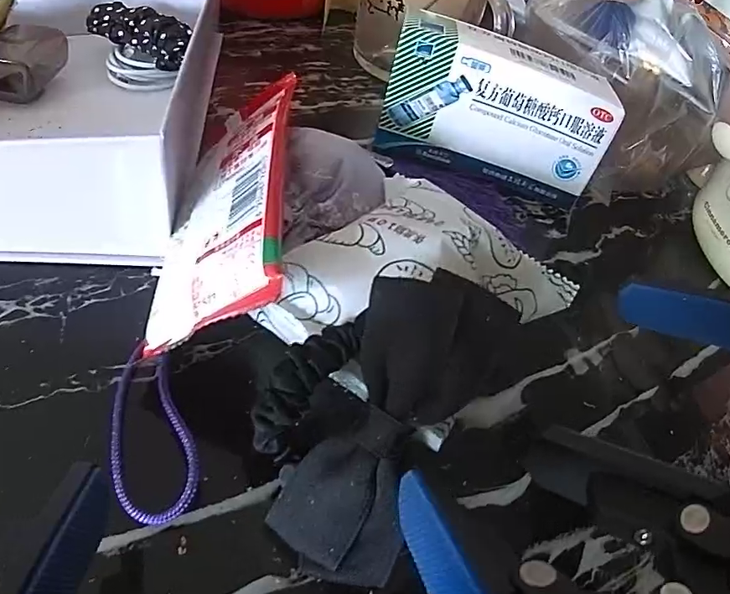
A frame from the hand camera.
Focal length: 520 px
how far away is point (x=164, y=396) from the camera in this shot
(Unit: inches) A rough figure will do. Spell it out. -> Six inches
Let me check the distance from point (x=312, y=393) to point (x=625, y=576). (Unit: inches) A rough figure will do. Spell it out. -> Six inches
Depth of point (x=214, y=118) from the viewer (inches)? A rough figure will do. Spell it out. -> Ten inches
